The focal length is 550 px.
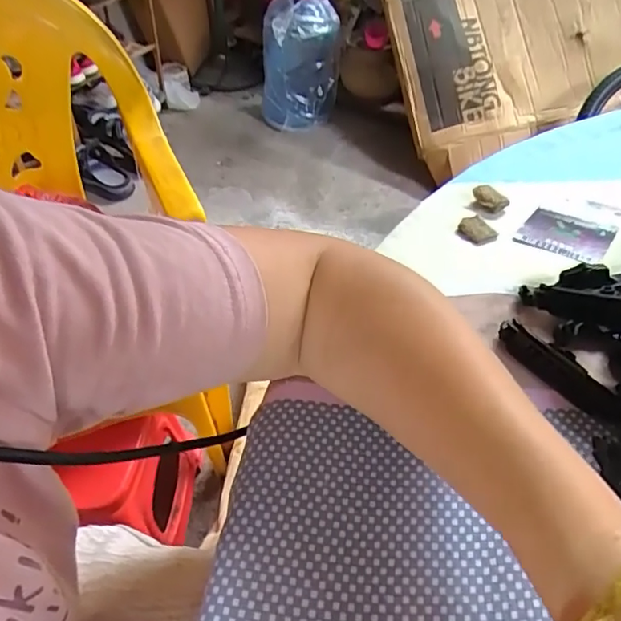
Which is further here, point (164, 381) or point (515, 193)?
point (515, 193)

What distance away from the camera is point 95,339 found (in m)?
0.222

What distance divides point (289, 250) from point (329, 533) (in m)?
0.147

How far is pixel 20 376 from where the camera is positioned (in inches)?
8.05

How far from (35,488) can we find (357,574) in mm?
155

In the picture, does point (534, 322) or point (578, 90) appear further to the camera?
point (578, 90)

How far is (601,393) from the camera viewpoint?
12.16 inches

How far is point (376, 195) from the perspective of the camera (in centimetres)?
201.1

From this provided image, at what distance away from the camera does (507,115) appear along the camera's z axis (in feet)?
5.979

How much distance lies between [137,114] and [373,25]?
5.775 ft

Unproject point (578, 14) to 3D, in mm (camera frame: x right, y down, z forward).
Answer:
(852, -944, 1750)

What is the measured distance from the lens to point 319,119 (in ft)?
8.141

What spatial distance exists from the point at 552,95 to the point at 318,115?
1.015 m

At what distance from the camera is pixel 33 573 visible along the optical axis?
238 mm

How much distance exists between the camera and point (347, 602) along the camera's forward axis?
0.243 metres

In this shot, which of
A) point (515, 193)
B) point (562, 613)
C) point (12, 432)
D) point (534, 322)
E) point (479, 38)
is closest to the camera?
point (562, 613)

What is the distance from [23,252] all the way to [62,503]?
144mm

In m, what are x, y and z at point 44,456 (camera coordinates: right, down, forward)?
(-0.108, 0.059, 0.224)

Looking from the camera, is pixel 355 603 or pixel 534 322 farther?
pixel 534 322

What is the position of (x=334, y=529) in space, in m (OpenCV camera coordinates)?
(0.011, 0.105, 0.264)

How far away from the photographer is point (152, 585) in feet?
1.038

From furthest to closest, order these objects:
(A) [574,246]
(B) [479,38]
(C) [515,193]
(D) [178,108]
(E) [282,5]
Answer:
(D) [178,108], (E) [282,5], (B) [479,38], (C) [515,193], (A) [574,246]

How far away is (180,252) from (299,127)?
2211 millimetres
